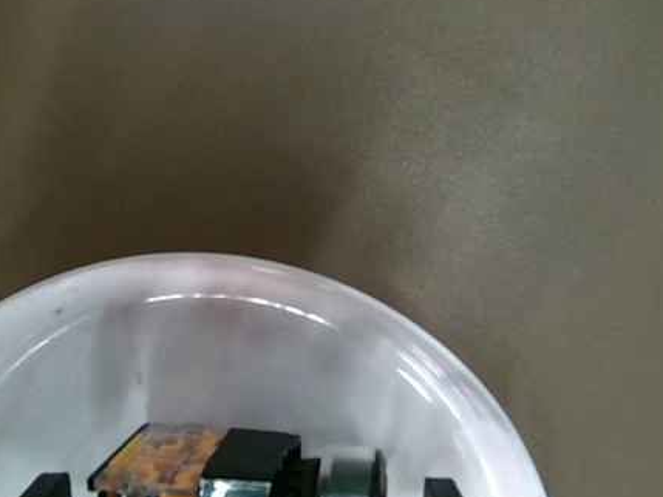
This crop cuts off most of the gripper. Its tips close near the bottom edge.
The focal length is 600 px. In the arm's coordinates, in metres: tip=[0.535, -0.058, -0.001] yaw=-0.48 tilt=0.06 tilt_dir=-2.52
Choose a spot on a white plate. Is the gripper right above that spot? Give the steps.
White plate: pixel (167, 338)
Where the gripper would land: (253, 493)
Offset right in the image ≈ -0.022 m
Offset up in the image ≈ 0.043 m
Image right, in the arm's axes = (cos(yaw), sin(yaw)) = (cos(-0.48), sin(-0.48)) = (0.887, -0.462)
Image up, in the arm's axes = (-sin(yaw), cos(yaw)) = (0.462, 0.887)
Move = offset right · image right + offset up · image up = -0.022 · (0.887, -0.462) + 0.043 · (0.462, 0.887) = (0.000, 0.048) m
Target = tip + move = (0.535, -0.058) + (0.000, 0.048) = (0.535, -0.010) m
Length of the move = √(0.000² + 0.048²) = 0.048 m
Lined up (within 0.02 m)? 0.048 ≥ 0.02, so no
